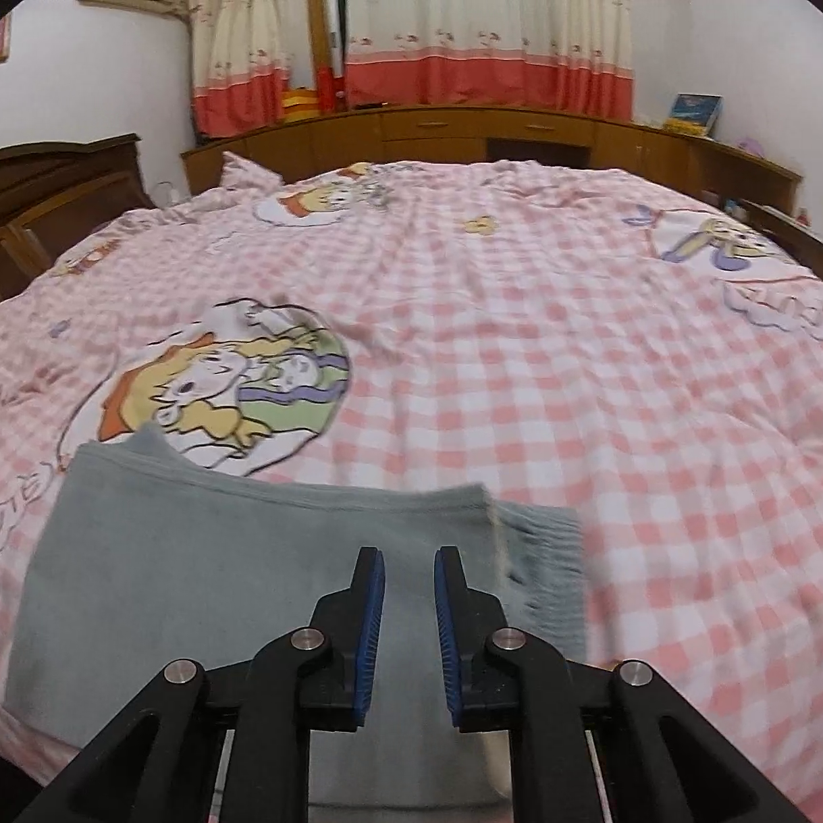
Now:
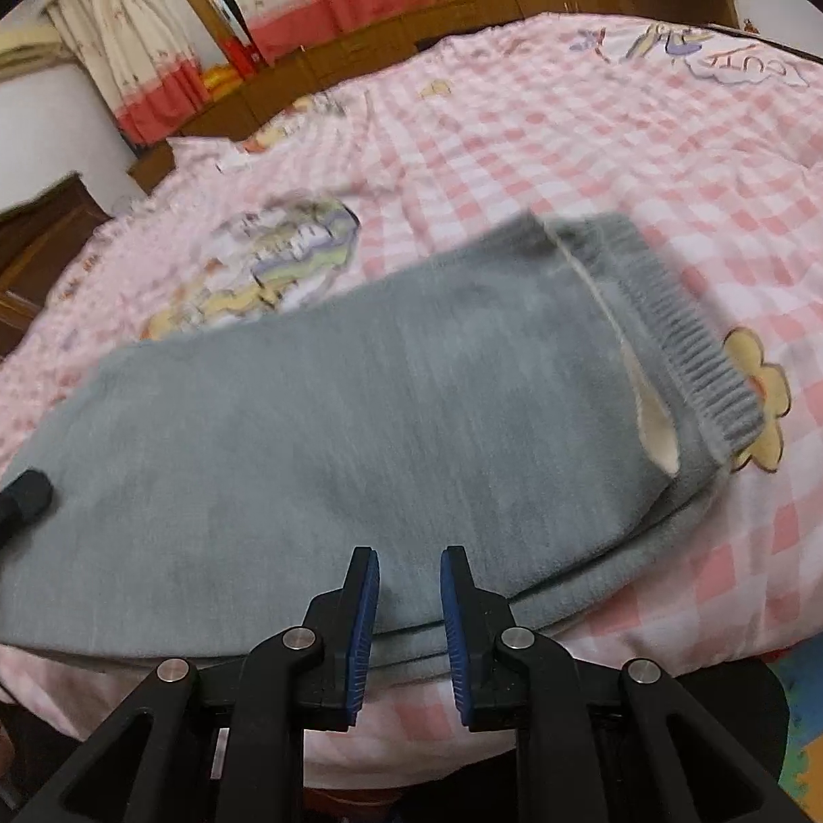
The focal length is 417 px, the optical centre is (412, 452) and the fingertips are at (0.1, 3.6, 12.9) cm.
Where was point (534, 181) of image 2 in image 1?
[521, 414]
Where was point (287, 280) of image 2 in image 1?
[264, 429]
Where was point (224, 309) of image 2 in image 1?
[202, 427]
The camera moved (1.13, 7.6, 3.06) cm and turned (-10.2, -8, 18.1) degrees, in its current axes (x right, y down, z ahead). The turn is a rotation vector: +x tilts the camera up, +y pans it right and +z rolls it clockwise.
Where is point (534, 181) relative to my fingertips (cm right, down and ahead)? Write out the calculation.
Match in image 1: (521, 414)
Lens distortion: too large to triangulate
Estimated depth ≈ 22.3 cm
Right of the camera ≈ 8.0 cm
Down from the camera ≈ -17.8 cm
From the fingertips = (right, down, depth) − fingertips = (8.0, -17.8, 22.3) − (0.1, 3.6, 12.9) = (7.9, -21.4, 9.4) cm
If I closed now, would that point be between the fingertips? no
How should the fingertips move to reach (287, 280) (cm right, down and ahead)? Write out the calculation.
Match in image 1: (264, 429)
Lens distortion: too large to triangulate
Estimated depth ≈ 26.5 cm
Right of the camera ≈ -8.7 cm
Down from the camera ≈ -12.1 cm
From the fingertips = (right, down, depth) − fingertips = (-8.7, -12.1, 26.5) − (0.1, 3.6, 12.9) = (-8.8, -15.7, 13.6) cm
If I closed now, would that point be between the fingertips? no
